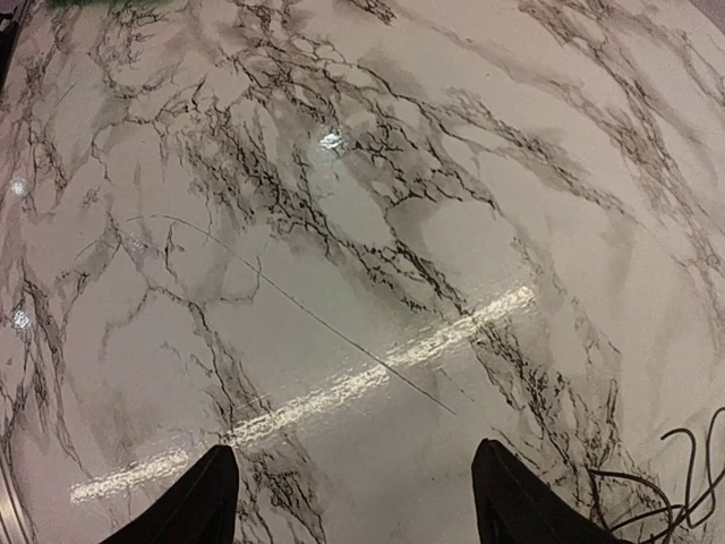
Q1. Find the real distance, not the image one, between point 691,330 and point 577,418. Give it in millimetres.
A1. Close to 84mm.

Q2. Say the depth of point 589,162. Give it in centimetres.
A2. That's 18.5cm.

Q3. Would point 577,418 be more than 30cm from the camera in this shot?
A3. no

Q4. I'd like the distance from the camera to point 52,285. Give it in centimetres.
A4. Roughly 20.9cm from the viewpoint.

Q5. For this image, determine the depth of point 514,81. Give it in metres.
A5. Point 514,81 sits about 0.205m away.

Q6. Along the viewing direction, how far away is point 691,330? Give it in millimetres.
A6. 151mm, roughly.

